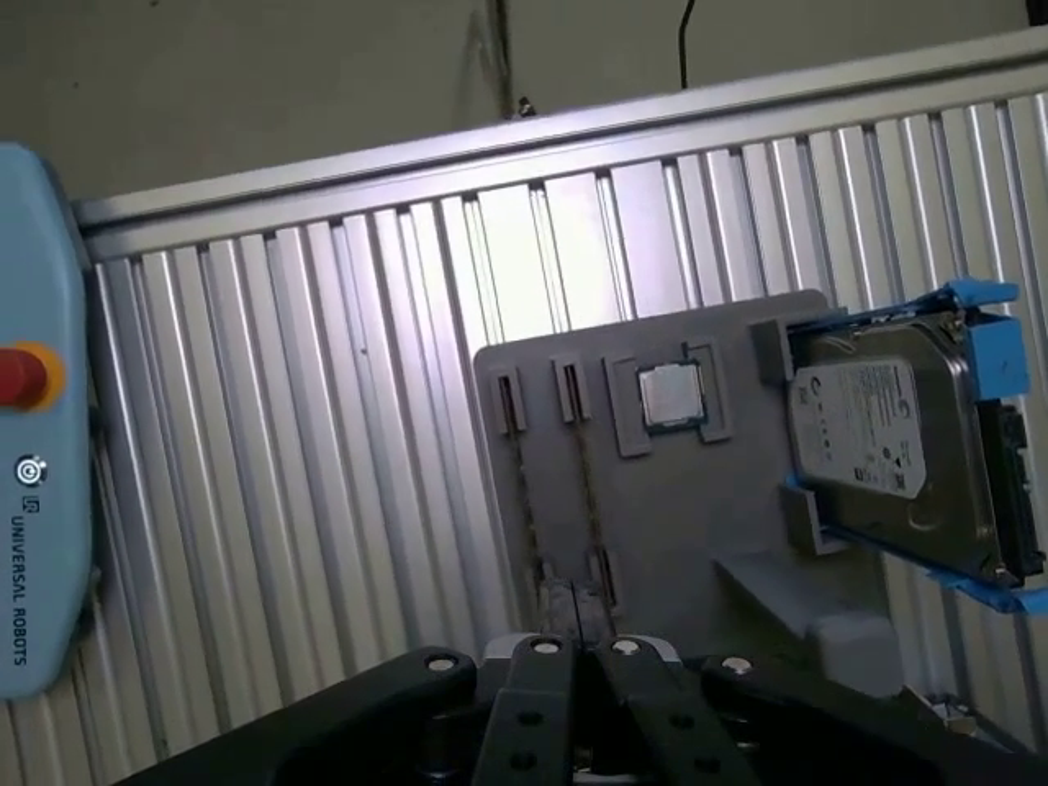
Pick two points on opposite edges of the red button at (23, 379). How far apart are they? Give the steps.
Physical size: about 2.8 cm
Edges: (23, 351), (23, 406)
Size in the image = 406 - 351 = 55 px
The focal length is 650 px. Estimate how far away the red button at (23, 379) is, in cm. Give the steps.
Depth = focal length * physical size / size in the image = 650 * 2.8 / 55 = 33.1 cm
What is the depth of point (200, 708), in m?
0.376
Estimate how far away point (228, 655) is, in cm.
37.6
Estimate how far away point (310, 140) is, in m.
1.034
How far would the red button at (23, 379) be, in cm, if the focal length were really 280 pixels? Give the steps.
Depth = focal length * physical size / size in the image = 280 * 2.8 / 55 = 14.3 cm
